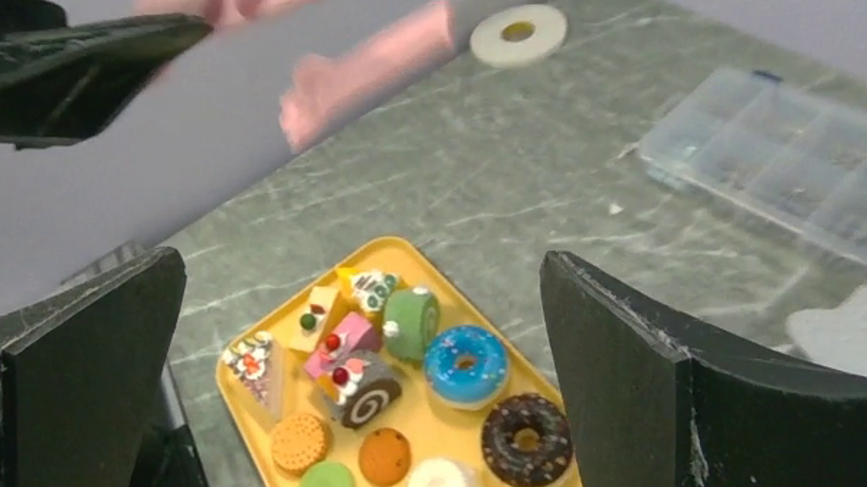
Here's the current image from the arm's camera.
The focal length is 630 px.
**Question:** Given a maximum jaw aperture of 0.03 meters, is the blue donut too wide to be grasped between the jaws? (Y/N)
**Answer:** Y

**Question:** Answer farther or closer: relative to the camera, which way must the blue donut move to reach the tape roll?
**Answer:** farther

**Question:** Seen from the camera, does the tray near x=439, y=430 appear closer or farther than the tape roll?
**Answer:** closer

